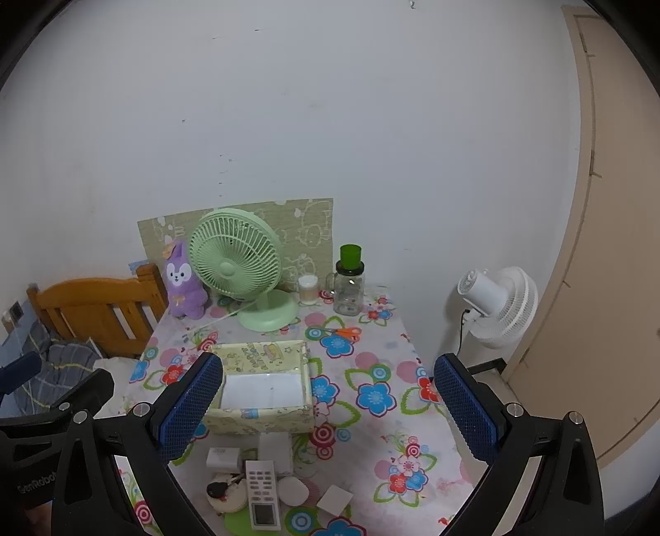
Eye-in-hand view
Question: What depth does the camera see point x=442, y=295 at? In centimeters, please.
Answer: 87.9cm

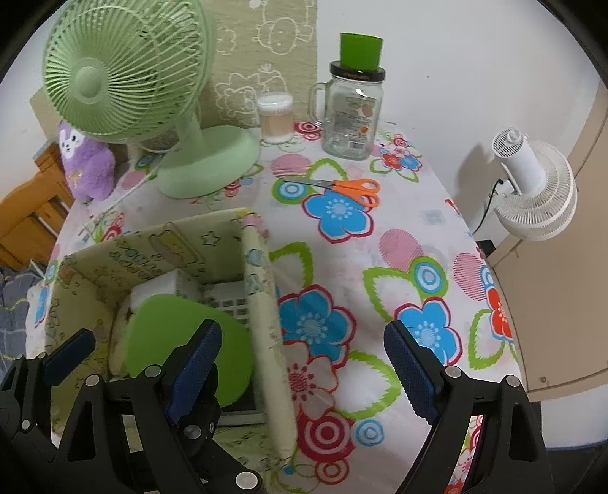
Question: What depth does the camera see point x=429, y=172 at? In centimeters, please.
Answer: 31.0cm

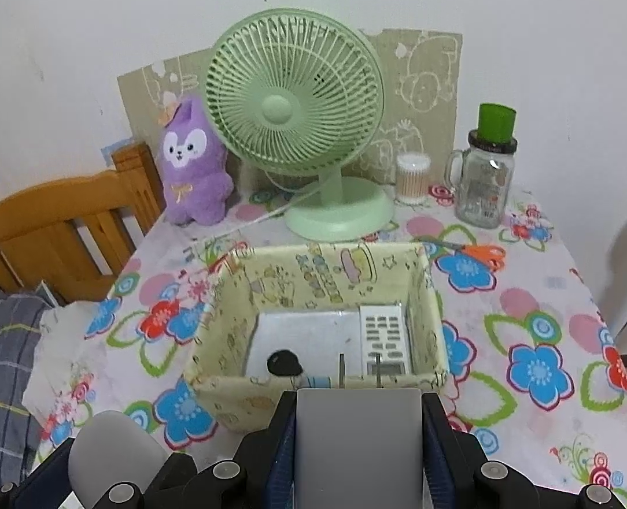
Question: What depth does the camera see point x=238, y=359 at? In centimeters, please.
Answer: 32.8cm

